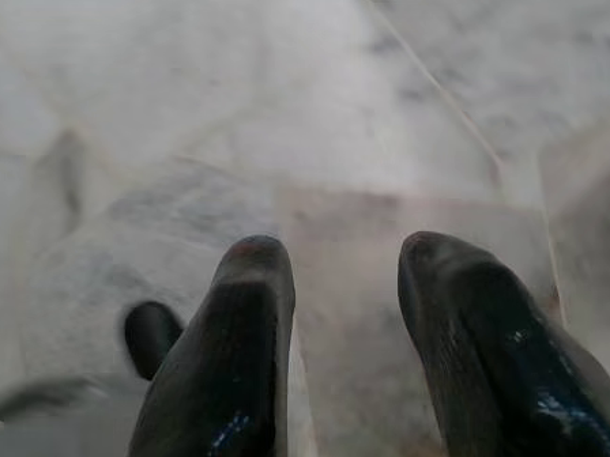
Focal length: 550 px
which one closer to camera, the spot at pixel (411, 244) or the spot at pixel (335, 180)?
The spot at pixel (411, 244).
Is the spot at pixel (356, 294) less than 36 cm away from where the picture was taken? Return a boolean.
False
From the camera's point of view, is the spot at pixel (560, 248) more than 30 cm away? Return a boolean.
True
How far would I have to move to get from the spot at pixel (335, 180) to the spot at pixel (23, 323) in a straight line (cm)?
41 cm.
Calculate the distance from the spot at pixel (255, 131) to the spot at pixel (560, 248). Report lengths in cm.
40 cm.
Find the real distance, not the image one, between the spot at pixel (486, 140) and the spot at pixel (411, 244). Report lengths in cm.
63 cm.
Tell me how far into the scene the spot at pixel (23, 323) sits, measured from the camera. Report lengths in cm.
64 cm.
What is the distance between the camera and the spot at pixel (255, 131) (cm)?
67 cm.
